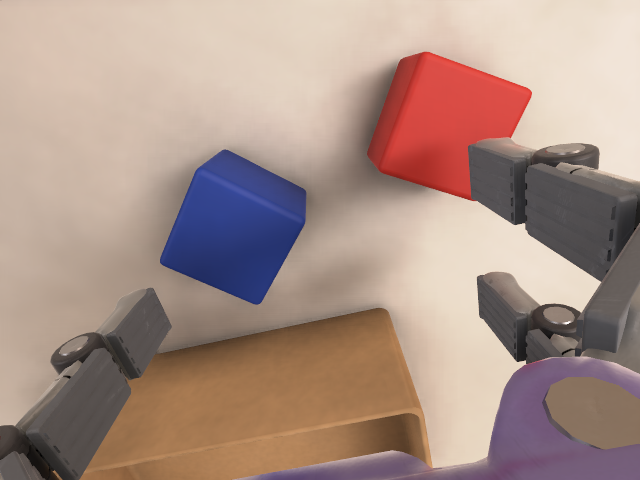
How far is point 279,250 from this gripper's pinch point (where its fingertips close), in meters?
0.022

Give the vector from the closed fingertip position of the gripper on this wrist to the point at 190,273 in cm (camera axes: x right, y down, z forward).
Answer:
(-5.6, 0.2, 1.6)

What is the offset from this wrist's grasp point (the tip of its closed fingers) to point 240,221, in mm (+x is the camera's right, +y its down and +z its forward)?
(-31, -21, 7)

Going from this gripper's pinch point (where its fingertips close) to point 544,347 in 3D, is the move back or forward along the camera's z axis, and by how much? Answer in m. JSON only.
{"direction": "back", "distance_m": 0.039}

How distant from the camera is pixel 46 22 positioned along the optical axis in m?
0.166

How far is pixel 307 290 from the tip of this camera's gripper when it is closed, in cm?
8.1

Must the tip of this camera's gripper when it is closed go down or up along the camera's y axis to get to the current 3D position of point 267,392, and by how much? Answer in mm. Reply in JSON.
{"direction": "down", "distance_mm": 65}

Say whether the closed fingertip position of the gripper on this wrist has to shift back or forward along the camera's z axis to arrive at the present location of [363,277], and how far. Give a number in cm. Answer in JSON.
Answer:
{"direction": "forward", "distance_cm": 7.6}

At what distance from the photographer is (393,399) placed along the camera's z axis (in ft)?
0.537

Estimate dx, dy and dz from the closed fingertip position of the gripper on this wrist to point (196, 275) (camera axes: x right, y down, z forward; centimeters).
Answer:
(-5.3, 0.3, 1.6)

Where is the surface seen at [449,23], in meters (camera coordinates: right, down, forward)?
(0.061, -0.102, 0.170)

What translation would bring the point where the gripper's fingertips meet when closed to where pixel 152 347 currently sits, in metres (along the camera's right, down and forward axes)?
(-0.061, 0.027, -0.010)

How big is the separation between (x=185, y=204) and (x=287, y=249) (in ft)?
0.152

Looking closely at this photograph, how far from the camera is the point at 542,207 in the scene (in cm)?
9.0

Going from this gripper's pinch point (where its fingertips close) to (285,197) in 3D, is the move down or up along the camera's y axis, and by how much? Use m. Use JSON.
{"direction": "up", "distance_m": 0.033}

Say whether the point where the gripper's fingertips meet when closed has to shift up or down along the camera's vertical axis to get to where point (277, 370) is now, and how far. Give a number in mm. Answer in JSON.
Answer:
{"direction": "down", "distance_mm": 58}

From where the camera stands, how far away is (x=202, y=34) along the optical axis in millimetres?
169

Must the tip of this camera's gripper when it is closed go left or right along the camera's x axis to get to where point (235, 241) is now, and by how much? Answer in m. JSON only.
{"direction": "left", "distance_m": 0.034}

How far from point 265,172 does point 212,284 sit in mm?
63

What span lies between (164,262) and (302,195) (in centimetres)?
7.2
